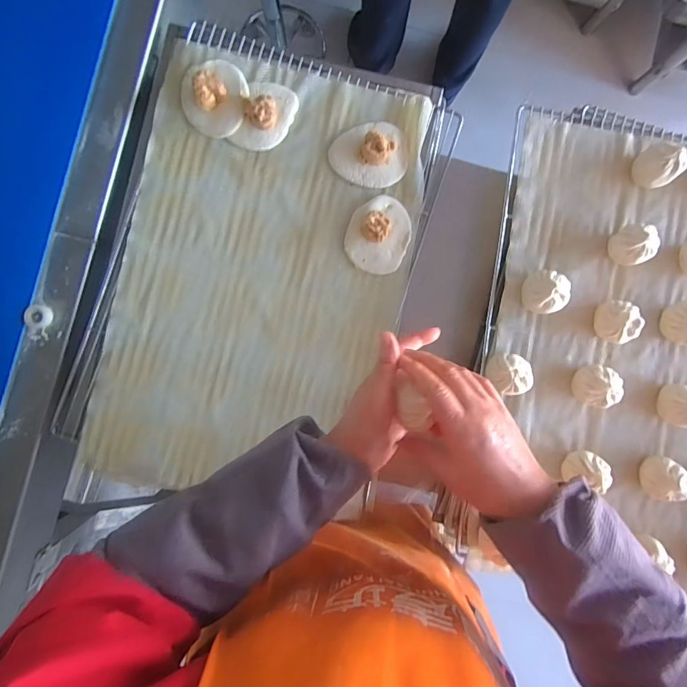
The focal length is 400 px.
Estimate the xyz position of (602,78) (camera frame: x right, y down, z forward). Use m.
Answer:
(0.934, -0.958, 1.381)

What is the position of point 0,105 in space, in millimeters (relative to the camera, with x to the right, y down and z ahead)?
(-563, -391, 647)

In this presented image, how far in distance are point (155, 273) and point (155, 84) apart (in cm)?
26.0

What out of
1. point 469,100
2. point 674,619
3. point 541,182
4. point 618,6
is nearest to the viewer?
point 674,619

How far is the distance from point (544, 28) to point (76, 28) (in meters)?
1.49

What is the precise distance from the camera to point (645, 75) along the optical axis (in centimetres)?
127.6

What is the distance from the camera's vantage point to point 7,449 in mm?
568

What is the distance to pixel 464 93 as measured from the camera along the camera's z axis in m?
1.57

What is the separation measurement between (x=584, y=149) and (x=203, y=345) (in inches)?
22.66

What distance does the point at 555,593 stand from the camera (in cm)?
30.0

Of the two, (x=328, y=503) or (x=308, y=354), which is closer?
(x=328, y=503)

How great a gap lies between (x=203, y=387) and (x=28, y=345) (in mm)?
243

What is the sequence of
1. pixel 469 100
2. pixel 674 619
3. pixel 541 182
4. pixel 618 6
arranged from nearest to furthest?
pixel 674 619 < pixel 541 182 < pixel 618 6 < pixel 469 100

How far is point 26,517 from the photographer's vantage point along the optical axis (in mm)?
596

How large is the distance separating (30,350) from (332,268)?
42.7 cm

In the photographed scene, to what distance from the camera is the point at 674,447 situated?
533 mm

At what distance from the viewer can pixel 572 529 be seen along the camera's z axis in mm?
295

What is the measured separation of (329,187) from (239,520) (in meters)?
0.42

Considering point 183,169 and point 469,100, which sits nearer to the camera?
point 183,169

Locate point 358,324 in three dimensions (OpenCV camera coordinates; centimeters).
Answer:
(2.2, -2.8, 56.5)

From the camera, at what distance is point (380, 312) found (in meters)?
0.57

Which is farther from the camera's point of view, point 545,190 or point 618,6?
point 618,6

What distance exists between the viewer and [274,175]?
1.790 ft
